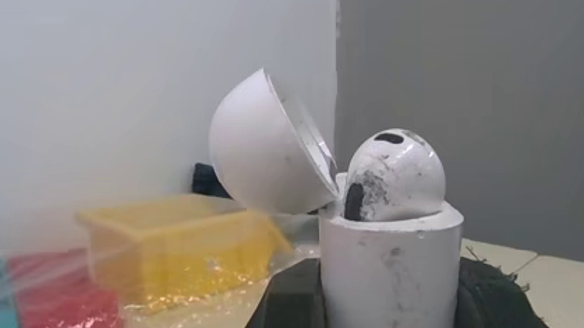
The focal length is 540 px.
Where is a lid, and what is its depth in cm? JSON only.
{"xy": [272, 158], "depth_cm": 7.4}
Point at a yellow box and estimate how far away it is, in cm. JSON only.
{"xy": [176, 249], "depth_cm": 50.0}
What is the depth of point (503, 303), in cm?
7.5
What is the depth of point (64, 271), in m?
0.47
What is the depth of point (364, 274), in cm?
7.4
